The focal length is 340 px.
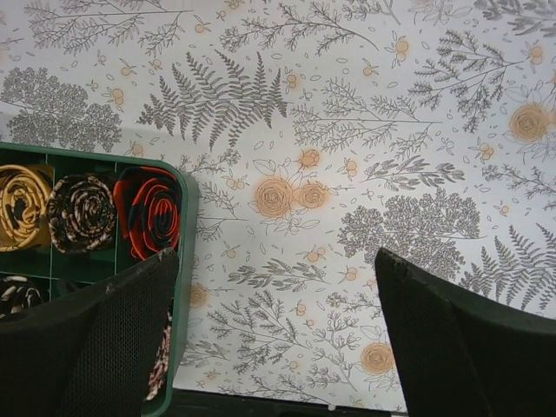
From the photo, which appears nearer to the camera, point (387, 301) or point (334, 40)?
point (387, 301)

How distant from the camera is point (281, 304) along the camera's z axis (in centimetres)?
38.2

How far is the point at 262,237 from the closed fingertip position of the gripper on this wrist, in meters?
0.224

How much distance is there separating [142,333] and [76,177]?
0.781ft

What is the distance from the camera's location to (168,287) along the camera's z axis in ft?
0.445

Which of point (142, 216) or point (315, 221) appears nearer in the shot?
point (142, 216)

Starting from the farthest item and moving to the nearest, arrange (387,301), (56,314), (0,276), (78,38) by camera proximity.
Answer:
1. (78,38)
2. (0,276)
3. (387,301)
4. (56,314)

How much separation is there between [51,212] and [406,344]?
30.5cm

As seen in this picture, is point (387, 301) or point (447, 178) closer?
point (387, 301)

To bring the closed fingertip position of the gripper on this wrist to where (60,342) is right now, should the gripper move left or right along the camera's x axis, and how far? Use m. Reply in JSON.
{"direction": "left", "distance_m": 0.044}

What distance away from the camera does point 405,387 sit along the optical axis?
0.369 feet

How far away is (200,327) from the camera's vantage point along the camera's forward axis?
0.386 metres

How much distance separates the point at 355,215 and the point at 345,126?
0.095 metres

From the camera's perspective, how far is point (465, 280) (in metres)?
0.378

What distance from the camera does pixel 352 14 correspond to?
0.343 m

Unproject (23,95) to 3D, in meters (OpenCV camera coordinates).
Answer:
(-0.268, -0.123, 0.354)

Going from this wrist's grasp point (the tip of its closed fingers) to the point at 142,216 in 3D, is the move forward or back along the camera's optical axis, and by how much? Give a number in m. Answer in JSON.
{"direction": "forward", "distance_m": 0.166}

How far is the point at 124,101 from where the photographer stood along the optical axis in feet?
1.162

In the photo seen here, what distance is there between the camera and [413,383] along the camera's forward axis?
0.105 metres

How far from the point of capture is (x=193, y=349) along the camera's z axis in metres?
0.390

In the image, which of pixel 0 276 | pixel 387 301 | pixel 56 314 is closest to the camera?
pixel 56 314

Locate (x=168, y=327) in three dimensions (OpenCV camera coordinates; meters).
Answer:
(-0.098, 0.103, 0.303)

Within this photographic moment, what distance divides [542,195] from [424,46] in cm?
20.5

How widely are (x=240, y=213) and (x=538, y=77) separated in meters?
0.341

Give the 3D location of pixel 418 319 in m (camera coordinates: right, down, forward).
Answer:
(0.042, 0.032, 0.101)

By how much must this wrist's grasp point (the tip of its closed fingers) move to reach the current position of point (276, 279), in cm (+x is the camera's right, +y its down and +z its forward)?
(0.0, 5.5, 22.9)

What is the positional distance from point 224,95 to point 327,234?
183 millimetres
